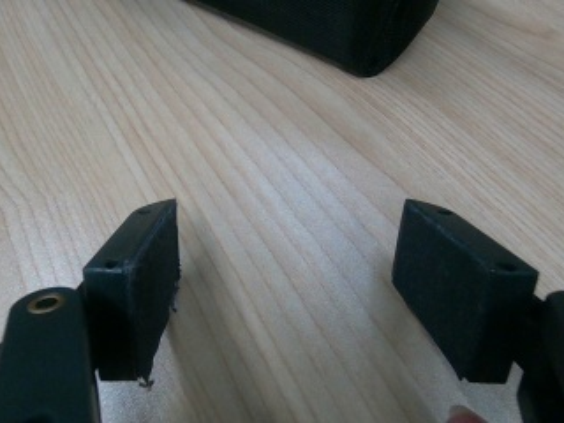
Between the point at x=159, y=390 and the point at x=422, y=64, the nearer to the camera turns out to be the point at x=159, y=390.
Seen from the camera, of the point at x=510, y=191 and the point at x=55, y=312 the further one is the point at x=510, y=191.
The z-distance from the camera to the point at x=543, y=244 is 11.5 centimeters.
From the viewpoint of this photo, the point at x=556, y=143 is 13.5 centimeters away.
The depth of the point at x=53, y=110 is 13.4 centimeters.
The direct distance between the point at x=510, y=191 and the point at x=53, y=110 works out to 15.8 centimeters.
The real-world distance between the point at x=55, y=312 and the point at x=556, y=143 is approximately 15.3 centimeters.
